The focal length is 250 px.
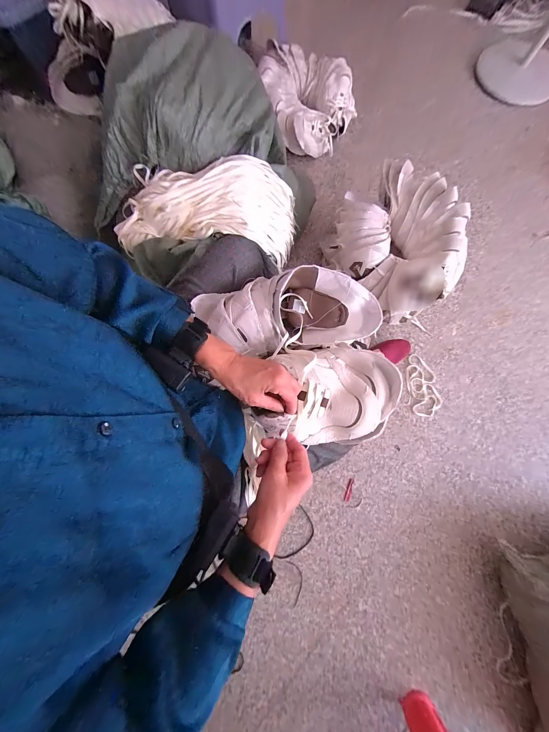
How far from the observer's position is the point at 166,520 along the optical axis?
0.25m

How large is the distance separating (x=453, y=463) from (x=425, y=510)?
18.4cm

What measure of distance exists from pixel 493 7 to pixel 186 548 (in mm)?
2342

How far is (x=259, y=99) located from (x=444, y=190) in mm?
576

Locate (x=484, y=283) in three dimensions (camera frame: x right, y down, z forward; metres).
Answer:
(0.818, -0.322, 0.968)

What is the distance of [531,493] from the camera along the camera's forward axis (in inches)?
32.48

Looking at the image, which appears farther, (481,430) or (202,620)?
(481,430)

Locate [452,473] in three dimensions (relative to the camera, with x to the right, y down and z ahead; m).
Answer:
(0.594, 0.359, 0.832)

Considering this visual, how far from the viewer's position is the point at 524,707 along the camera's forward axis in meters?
0.68

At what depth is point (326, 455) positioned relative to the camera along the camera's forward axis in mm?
473

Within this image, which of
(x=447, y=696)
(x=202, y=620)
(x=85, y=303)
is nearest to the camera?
(x=202, y=620)

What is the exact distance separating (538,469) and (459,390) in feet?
1.14

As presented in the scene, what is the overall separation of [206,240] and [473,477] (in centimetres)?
111.1

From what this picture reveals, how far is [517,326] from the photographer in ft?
3.06

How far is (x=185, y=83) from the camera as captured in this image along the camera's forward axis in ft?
2.05

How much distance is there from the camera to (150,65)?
636mm

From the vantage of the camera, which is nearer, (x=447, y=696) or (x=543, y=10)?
(x=447, y=696)

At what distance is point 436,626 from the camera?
2.457 ft

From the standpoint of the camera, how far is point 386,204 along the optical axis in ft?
2.59

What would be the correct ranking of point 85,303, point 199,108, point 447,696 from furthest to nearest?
point 447,696
point 199,108
point 85,303

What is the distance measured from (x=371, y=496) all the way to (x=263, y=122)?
3.736 feet

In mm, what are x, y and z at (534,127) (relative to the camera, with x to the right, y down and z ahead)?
(1152, -1055, 1100)
